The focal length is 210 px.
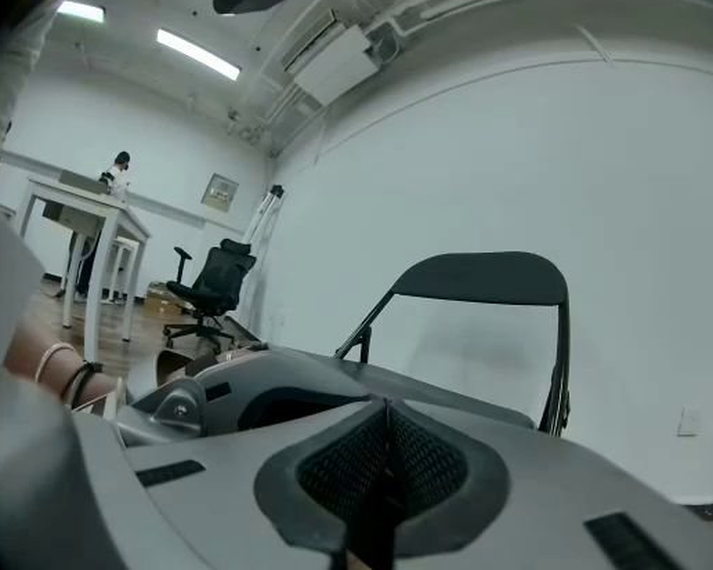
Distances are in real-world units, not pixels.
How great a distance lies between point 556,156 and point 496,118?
447 mm

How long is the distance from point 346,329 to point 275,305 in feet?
3.605

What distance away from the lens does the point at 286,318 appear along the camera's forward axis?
5.897 ft

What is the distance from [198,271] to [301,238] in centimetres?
246.8

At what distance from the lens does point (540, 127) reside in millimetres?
632

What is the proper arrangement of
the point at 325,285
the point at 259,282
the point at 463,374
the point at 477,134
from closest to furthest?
the point at 463,374
the point at 477,134
the point at 325,285
the point at 259,282

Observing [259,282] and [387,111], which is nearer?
[387,111]

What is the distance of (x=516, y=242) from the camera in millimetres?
665

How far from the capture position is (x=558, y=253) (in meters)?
0.535

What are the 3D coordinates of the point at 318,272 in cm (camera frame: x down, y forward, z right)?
(-9.5, 159.0, -29.0)

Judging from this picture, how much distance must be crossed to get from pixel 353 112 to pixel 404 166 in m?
1.535

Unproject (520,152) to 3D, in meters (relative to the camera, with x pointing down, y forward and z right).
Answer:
(-0.642, 0.702, 0.738)

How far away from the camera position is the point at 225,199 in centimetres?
332.4

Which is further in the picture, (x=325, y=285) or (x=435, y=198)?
(x=325, y=285)

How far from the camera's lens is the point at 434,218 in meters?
0.973

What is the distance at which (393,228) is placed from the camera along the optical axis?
115.8 centimetres

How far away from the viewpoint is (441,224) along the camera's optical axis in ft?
3.073

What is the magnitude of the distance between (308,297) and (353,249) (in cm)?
53.4

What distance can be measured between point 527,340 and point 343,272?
43.00 inches

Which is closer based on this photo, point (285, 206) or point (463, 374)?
point (463, 374)

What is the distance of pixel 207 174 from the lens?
120.57 inches

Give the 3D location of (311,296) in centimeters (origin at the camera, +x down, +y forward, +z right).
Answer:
(8.3, 158.6, -34.3)

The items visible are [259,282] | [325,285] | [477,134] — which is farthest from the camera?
[259,282]
